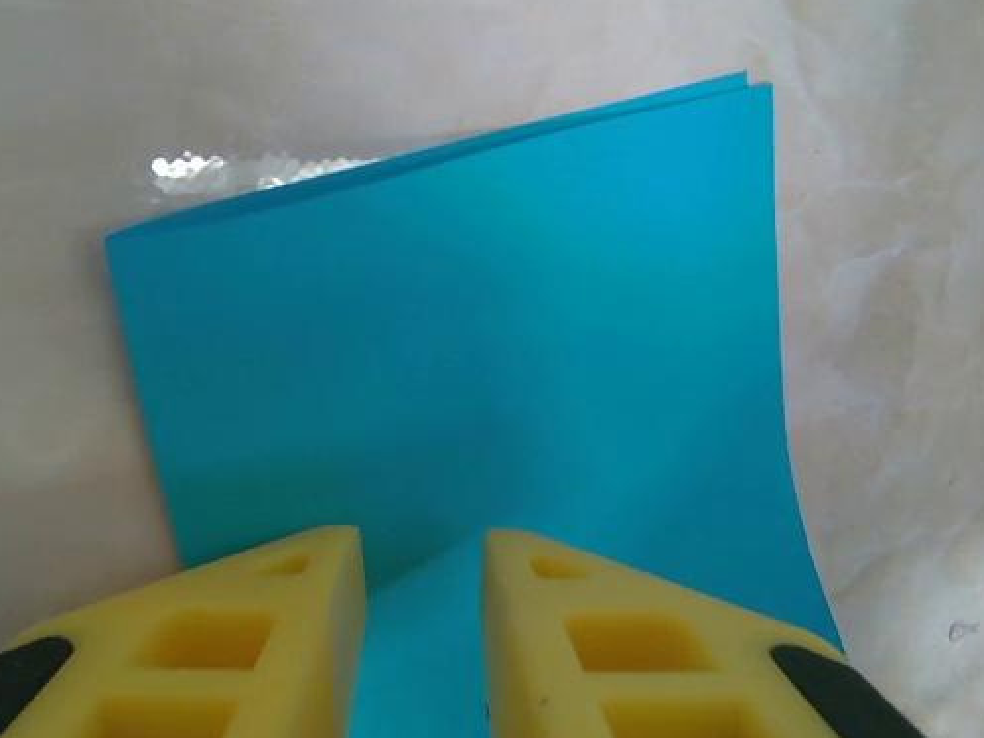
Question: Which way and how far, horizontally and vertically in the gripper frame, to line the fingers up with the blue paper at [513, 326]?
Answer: Right: 11 mm / up: 24 mm.

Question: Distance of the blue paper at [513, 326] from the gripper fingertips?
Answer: 31 mm.

